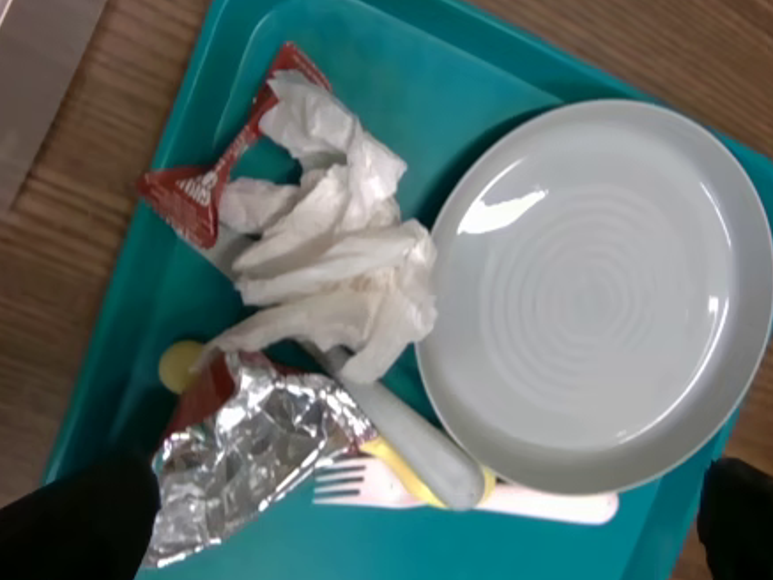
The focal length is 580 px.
Would the foil at <289, 423> have to move left to line up with the gripper?
(1) No
(2) Yes
Answer: (1)
which way should the gripper go, right or left, to give the pale fork at <359, 483> more room?
(1) right
(2) left
Answer: (1)
Does 7.6cm of forward motion undershoot the pale fork at <359, 483>, in terms of where the gripper's fingertips end up?
(1) No
(2) Yes
Answer: (2)
